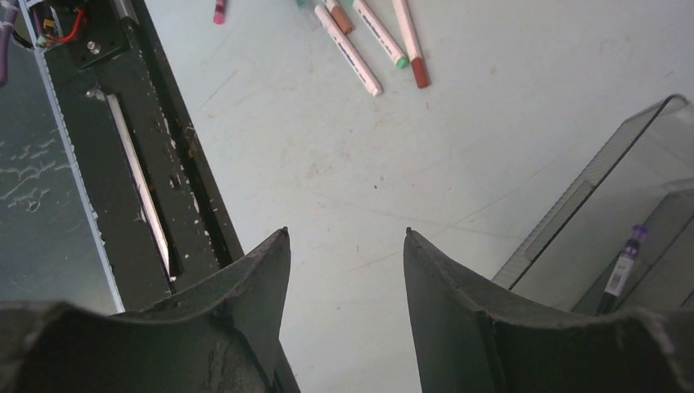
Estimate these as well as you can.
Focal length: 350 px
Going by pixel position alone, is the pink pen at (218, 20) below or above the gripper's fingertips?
Above.
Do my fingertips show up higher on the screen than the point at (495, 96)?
No.
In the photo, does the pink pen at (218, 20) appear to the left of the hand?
Yes.
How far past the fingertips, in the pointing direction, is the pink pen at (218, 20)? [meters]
0.336 meters.
